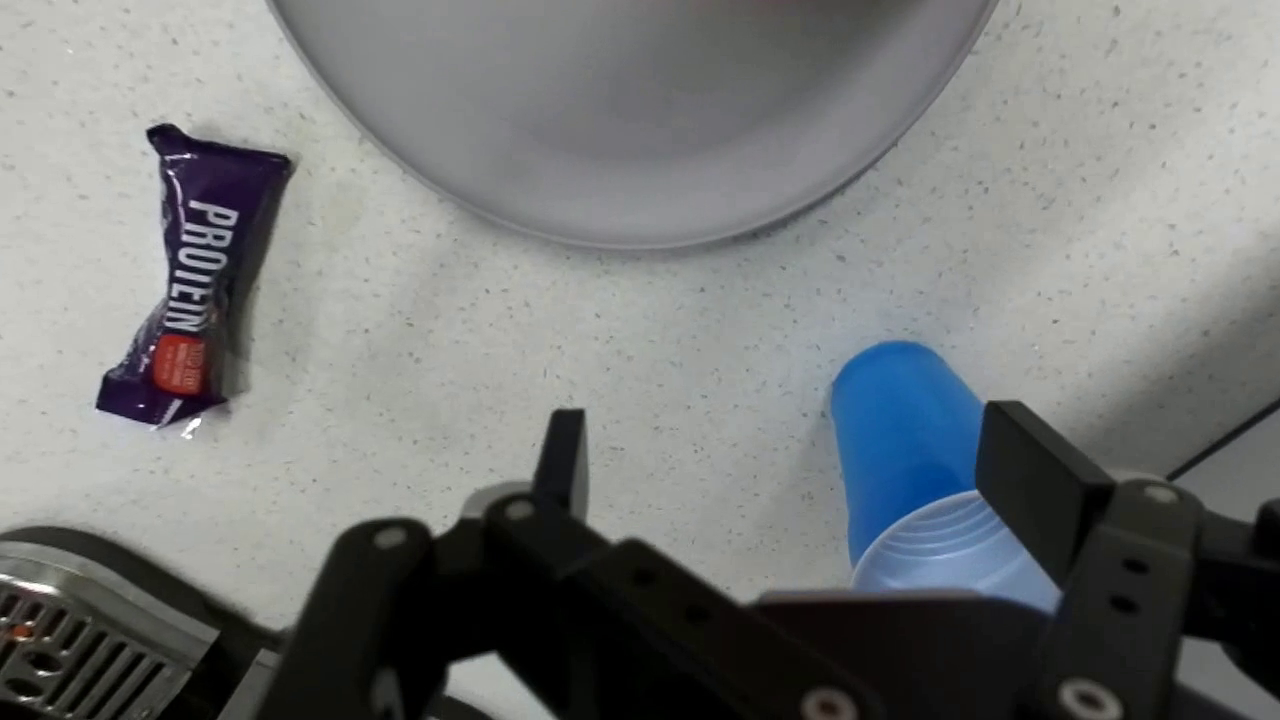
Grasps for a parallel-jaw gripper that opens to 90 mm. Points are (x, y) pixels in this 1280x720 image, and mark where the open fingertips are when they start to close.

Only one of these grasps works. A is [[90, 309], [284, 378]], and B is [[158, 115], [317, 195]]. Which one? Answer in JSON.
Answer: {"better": "A", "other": "off_balance"}

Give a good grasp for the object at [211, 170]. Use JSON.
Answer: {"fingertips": [[153, 264], [260, 306]]}

